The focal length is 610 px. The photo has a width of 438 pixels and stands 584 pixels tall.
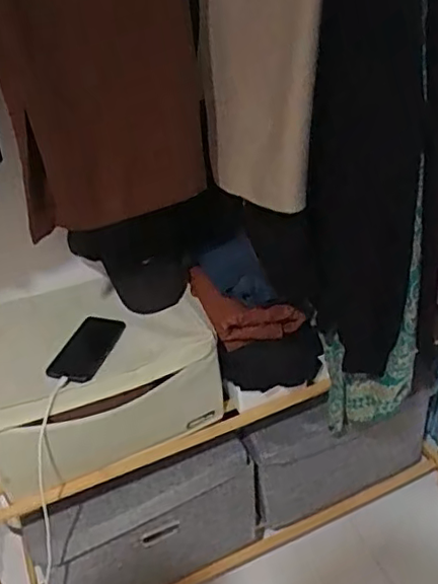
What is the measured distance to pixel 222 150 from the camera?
1.004m

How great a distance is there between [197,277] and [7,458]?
454mm

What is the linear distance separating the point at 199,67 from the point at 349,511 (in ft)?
3.536

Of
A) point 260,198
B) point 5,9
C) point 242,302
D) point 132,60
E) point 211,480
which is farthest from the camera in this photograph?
point 211,480

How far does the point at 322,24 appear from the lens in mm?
773

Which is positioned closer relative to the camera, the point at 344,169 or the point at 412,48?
the point at 412,48

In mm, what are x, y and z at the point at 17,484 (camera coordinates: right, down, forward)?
(-336, 320, 1038)

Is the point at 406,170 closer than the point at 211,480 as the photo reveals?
Yes

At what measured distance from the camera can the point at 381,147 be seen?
897 mm

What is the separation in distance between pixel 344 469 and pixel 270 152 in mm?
786

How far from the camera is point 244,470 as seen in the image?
1.214m

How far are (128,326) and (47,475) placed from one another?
28.2 centimetres

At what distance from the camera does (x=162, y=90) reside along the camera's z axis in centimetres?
98.3

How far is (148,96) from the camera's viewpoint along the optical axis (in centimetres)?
96.9

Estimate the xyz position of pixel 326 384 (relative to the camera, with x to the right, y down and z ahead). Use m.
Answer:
(0.211, 0.181, 1.186)

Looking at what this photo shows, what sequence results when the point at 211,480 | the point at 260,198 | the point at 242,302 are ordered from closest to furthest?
the point at 260,198
the point at 242,302
the point at 211,480

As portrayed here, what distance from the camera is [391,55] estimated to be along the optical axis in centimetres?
76.9

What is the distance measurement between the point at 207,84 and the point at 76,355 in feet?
1.646

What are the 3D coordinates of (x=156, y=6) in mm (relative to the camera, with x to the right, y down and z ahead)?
(-72, -331, 694)

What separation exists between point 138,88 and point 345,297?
1.642ft

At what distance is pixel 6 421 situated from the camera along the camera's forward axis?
37.57 inches

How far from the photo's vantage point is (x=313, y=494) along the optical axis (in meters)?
1.394

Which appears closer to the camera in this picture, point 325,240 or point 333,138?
point 333,138
